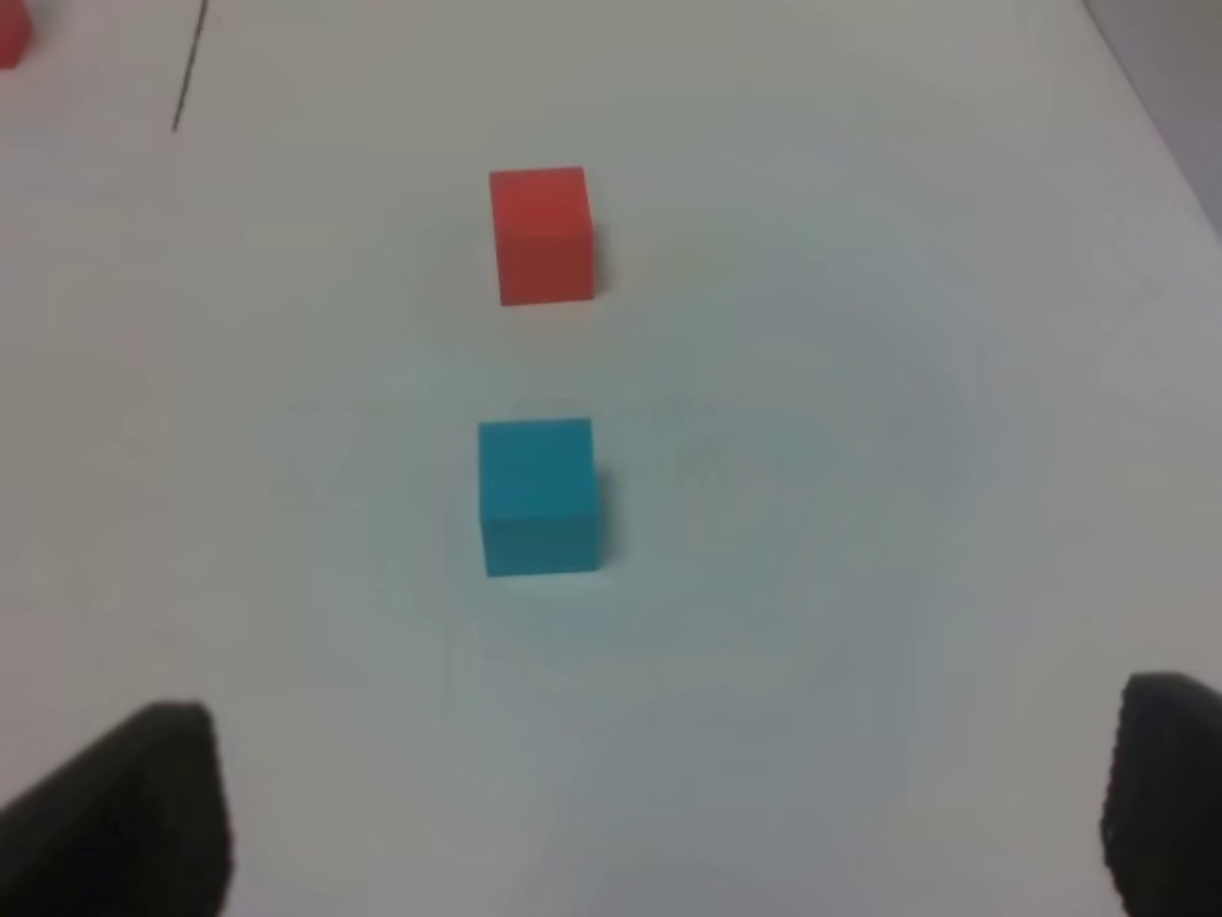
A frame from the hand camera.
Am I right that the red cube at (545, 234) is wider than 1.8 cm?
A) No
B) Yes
B
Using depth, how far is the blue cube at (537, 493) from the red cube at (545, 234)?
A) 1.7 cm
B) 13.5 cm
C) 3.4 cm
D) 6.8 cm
B
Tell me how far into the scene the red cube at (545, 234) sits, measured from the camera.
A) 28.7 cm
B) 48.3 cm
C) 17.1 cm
B
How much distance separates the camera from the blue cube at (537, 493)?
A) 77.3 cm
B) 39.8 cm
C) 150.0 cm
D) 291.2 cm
B
